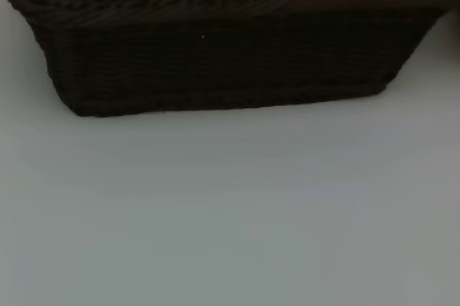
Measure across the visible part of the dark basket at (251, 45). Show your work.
Actual span ≈ 24.8 cm
Edges: (36, 36), (423, 36)
Span in the image = 423 − 36 = 387 px
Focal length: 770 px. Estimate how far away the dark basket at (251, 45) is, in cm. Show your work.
Depth = focal length × actual span ÷ span in the image = 770 × 24.8 ÷ 387 = 49.3 cm
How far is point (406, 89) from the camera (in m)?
0.58
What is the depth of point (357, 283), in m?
0.47
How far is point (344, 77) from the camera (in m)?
0.53
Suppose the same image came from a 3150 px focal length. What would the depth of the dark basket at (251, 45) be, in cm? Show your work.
Depth = focal length × actual span ÷ span in the image = 3150 × 24.8 ÷ 387 = 201.9 cm
